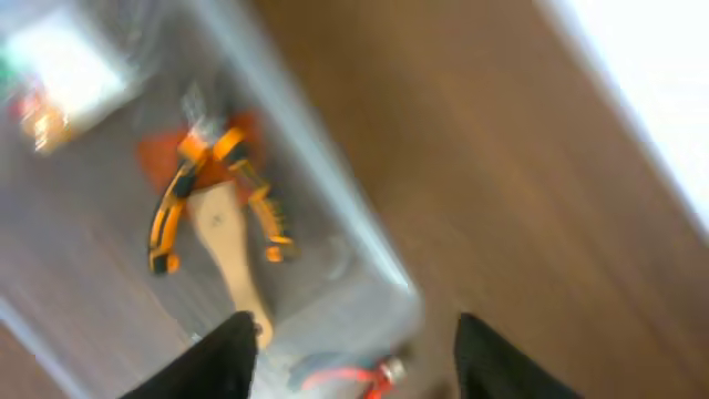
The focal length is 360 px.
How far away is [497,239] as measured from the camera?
1.135ft

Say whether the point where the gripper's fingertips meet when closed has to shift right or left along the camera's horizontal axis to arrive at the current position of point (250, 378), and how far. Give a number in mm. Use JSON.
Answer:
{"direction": "left", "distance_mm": 26}

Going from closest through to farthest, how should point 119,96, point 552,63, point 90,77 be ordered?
point 90,77, point 119,96, point 552,63

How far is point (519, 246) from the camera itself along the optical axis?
1.147ft

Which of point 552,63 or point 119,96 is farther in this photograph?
point 552,63

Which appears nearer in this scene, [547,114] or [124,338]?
[124,338]

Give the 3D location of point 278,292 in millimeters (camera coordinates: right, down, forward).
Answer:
(-64, 83, 316)

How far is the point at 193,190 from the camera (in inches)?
11.79

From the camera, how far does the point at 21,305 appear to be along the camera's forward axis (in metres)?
0.286

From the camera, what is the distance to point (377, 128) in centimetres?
32.6

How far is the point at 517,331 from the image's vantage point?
0.352 meters

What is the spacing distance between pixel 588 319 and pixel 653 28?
287mm

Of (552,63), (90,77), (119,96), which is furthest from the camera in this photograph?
(552,63)

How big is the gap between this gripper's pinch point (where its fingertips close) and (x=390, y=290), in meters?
0.245

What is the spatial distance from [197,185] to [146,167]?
4.4 centimetres

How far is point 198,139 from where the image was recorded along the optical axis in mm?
302

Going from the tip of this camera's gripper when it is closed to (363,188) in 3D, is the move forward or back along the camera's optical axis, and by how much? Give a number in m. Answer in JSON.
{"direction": "forward", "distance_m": 0.230}

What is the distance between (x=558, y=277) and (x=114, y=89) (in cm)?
42.7

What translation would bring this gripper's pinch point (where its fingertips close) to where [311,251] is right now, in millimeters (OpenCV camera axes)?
(-35, 12, 225)

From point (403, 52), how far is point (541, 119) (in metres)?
0.150

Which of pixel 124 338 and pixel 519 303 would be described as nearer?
pixel 124 338

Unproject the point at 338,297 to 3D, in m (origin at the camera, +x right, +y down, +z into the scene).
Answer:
(-0.012, 0.090, 0.324)

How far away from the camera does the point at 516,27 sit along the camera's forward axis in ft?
1.128

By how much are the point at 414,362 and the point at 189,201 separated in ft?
0.820

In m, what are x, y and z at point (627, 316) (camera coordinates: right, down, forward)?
(0.287, 0.123, 0.370)

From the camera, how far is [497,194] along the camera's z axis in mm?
345

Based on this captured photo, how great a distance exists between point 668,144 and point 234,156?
1.346ft
